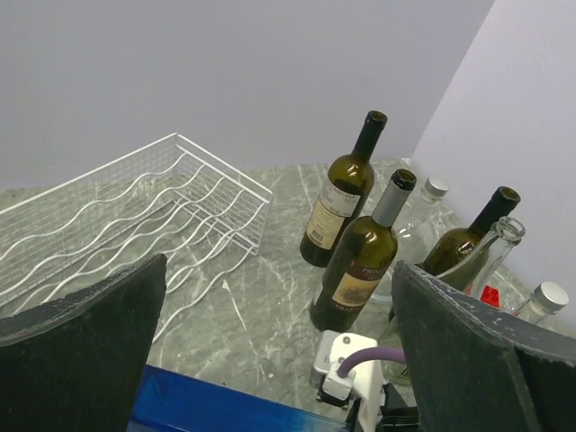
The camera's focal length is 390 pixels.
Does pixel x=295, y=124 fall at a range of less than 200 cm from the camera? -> yes
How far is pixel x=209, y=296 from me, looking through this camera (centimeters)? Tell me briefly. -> Measured from the camera, pixel x=209, y=296 is 60.6 cm away.
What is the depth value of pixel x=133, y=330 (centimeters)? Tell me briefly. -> Pixel x=133, y=330 sits 11.8 cm from the camera.
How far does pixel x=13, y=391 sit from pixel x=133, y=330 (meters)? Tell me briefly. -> Measured in 3D, the distance from pixel x=133, y=330 to pixel x=13, y=391 is 0.052 m.
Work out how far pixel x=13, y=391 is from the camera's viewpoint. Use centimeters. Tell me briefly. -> Seen from the camera, pixel x=13, y=391 lies at a depth of 6.6 cm.
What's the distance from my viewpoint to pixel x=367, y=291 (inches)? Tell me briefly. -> Pixel x=367, y=291 has a depth from the camera of 20.8 in.
